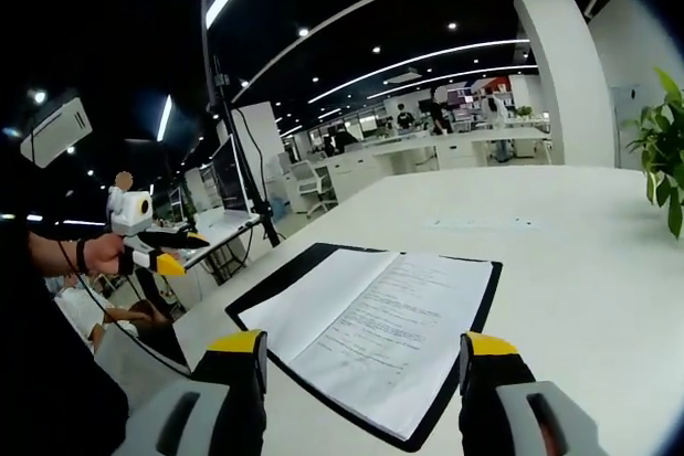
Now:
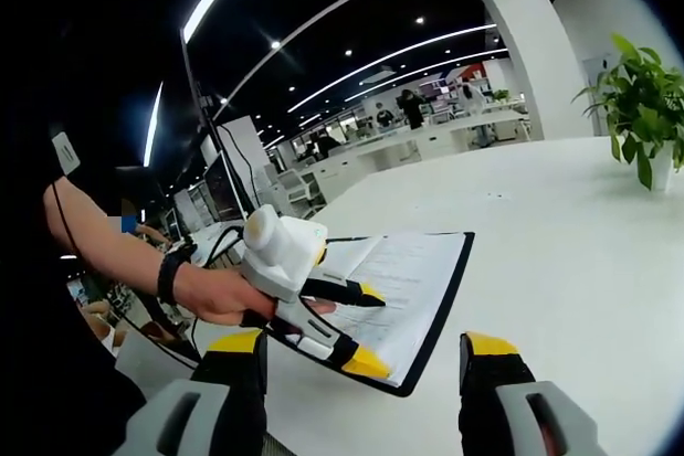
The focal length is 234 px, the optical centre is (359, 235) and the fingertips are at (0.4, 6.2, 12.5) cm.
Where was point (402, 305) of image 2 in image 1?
[418, 343]
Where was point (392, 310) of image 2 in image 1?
[407, 349]
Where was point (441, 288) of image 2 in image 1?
[463, 329]
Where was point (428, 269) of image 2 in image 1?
[449, 303]
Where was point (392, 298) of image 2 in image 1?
[407, 333]
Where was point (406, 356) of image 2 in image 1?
[417, 409]
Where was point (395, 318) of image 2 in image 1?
[409, 359]
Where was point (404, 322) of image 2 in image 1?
[419, 366]
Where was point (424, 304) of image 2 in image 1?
[443, 346]
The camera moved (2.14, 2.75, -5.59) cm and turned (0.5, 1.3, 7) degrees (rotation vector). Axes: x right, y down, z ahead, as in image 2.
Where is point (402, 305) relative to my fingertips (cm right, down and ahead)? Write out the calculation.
Match in image 1: (418, 343)
Lens distortion: too large to triangulate
Estimated depth ≈ 31.2 cm
Right of the camera ≈ 6.0 cm
Down from the camera ≈ 9.7 cm
Offset = (right, down, depth) − fingertips = (6.0, 9.7, 31.2) − (0.4, 6.2, 12.5) = (5.6, 3.5, 18.7) cm
Between the fingers? no
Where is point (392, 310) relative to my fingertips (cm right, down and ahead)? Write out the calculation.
Match in image 1: (407, 349)
Lens distortion: too large to triangulate
Estimated depth ≈ 30.9 cm
Right of the camera ≈ 4.6 cm
Down from the camera ≈ 10.3 cm
Offset = (right, down, depth) − fingertips = (4.6, 10.3, 30.9) − (0.4, 6.2, 12.5) = (4.2, 4.1, 18.4) cm
Between the fingers? no
